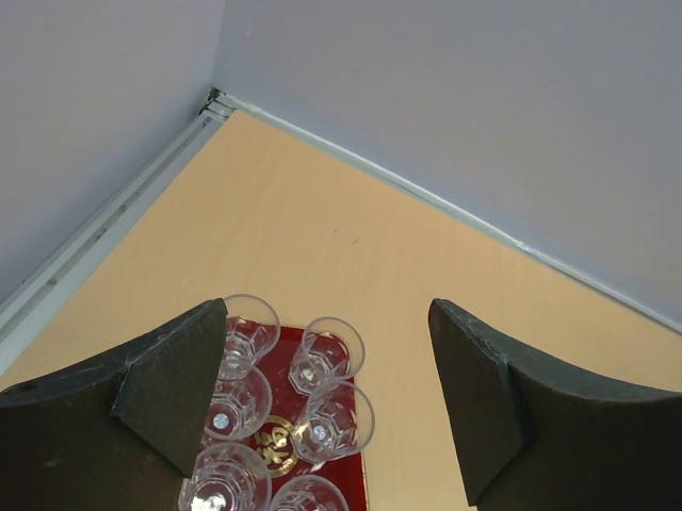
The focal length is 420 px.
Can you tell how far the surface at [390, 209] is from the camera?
669 millimetres

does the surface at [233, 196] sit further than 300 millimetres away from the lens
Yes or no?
yes

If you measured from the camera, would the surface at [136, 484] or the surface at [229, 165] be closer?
the surface at [136, 484]

